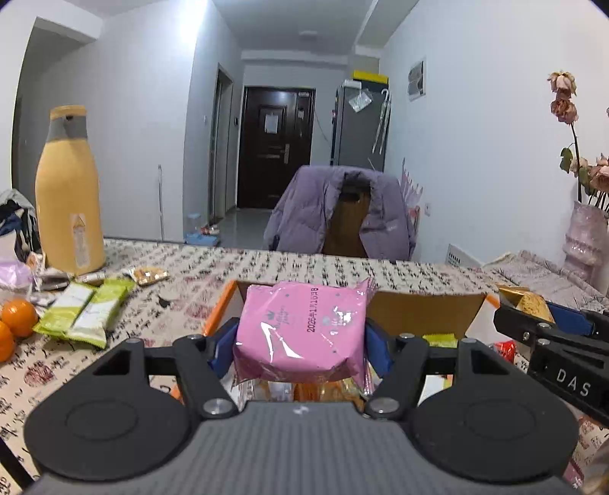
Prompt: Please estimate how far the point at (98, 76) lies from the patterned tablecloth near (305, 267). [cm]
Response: 321.9 centimetres

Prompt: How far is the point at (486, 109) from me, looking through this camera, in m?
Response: 1.043 metres

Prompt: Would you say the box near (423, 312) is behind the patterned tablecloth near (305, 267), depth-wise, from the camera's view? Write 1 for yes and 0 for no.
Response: 0

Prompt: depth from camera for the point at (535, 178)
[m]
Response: 0.775 metres

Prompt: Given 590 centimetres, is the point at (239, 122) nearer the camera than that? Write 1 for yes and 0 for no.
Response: 1

